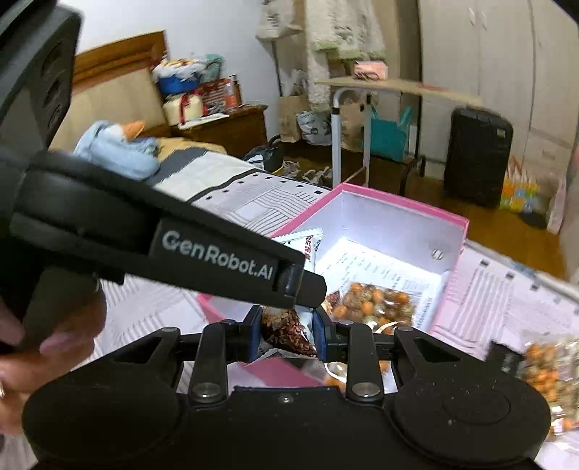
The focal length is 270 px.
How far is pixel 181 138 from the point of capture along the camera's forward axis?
41.16 inches

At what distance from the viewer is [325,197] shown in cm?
38.3

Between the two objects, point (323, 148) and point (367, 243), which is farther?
point (323, 148)

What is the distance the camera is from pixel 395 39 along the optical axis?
1.122 m

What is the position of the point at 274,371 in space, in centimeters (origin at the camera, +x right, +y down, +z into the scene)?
(-1.0, 10.3, 21.7)

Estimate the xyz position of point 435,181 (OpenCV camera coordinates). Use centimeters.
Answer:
(92.1, -43.7, 144.7)

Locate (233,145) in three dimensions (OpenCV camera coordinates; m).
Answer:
(-0.241, -0.493, 1.170)

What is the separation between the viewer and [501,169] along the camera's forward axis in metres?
1.011

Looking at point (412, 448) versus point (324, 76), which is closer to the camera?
point (412, 448)

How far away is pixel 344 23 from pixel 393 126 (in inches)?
24.15

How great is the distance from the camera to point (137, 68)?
90.2 cm

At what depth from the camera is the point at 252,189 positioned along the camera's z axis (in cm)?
64.5

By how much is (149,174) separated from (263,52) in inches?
49.17

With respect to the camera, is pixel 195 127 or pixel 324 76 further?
pixel 324 76

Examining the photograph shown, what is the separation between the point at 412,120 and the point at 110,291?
1560 mm

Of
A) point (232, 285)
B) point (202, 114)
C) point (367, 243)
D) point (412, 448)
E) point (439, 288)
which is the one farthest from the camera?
point (202, 114)

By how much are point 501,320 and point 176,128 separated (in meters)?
1.284

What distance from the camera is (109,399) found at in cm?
4.5

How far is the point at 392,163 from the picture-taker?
1.371 meters

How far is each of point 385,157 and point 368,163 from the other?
0.192 metres

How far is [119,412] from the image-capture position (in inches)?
1.65

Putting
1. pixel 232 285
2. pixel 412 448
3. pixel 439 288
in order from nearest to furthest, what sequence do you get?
pixel 412 448, pixel 232 285, pixel 439 288

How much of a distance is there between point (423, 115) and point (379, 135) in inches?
13.77
